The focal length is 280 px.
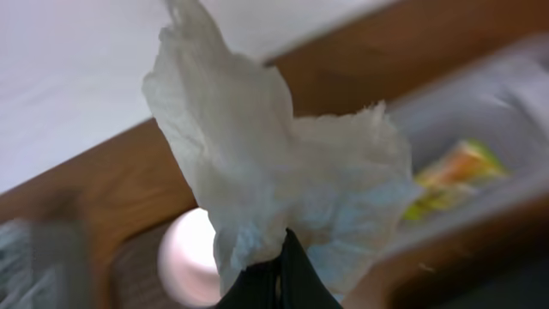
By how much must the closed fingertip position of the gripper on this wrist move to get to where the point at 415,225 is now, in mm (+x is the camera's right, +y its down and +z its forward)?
(185, 58, 262)

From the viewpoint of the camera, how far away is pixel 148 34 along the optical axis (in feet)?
1.14

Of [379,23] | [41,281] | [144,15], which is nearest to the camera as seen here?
[144,15]

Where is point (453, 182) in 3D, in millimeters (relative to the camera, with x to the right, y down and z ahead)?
(235, 38, 357)

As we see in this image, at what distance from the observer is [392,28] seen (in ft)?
1.45

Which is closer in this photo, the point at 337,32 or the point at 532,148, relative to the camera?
the point at 532,148

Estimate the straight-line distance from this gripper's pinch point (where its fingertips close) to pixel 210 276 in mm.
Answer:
332

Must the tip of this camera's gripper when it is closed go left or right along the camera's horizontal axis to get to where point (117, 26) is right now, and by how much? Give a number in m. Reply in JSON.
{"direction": "left", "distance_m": 0.180}

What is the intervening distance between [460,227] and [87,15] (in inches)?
19.69

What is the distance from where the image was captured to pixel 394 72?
1.386ft

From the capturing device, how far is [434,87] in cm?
40.3

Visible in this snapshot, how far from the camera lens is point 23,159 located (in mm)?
457

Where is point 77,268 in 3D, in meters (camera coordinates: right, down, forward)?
(-0.294, 0.174, 0.417)

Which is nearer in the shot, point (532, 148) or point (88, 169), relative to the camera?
point (532, 148)

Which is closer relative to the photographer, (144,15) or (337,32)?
(144,15)

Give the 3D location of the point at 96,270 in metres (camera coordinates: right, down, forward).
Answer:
(-0.271, 0.182, 0.426)

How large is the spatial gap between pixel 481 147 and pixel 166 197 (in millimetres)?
459

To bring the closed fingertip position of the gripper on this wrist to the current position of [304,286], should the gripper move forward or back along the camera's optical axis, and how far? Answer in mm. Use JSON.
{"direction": "back", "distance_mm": 35}

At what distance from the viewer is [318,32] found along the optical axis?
0.47 m

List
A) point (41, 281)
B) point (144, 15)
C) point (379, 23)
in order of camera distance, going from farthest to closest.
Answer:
point (379, 23), point (41, 281), point (144, 15)

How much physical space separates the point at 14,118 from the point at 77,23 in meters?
0.18

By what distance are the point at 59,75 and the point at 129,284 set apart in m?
0.30

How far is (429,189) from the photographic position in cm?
35.8

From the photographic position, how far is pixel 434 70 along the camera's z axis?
0.41 metres

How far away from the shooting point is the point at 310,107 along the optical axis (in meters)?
0.43

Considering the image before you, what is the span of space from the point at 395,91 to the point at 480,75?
0.12 meters

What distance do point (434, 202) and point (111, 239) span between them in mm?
478
